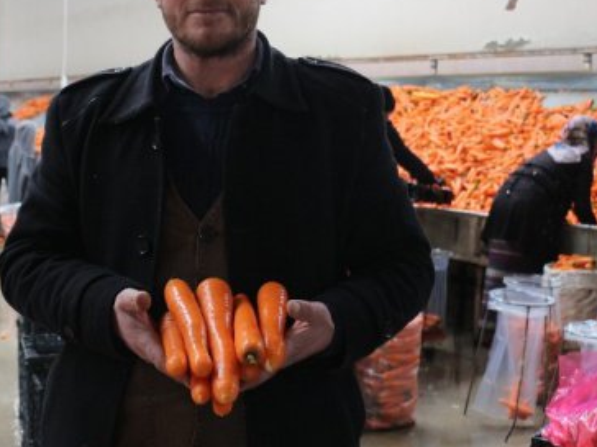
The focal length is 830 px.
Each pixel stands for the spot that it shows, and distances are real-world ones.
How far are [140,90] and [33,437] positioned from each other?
2.71 metres

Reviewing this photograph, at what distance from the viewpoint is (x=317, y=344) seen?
136 centimetres

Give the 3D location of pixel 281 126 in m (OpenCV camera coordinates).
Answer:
(-0.03, -0.17, 1.48)

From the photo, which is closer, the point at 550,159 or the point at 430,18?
the point at 550,159

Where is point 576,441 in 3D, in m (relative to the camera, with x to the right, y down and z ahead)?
(0.94, 0.74, 2.98)

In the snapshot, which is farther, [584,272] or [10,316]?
[10,316]

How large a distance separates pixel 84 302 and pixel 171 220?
213 millimetres

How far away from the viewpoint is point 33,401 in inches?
145

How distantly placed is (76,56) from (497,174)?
10.1 m

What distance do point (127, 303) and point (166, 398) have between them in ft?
0.78

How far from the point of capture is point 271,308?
1.34 metres

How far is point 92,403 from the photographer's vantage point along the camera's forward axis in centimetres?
146

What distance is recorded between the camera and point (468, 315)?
23.5 ft

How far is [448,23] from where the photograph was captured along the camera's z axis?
929cm

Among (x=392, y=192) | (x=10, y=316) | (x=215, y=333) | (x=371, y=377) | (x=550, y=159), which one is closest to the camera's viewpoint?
(x=215, y=333)

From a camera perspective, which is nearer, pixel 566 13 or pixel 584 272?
pixel 584 272

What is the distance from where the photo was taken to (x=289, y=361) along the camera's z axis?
4.38 feet

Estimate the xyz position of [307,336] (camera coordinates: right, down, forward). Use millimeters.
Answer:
(13, 179, 1337)

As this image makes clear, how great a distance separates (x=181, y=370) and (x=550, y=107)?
733cm

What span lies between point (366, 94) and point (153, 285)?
0.53 meters

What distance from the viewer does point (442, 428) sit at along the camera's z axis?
4.73m

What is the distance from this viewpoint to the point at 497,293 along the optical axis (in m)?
4.72

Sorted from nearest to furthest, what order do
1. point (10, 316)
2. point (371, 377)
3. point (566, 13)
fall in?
point (371, 377), point (10, 316), point (566, 13)
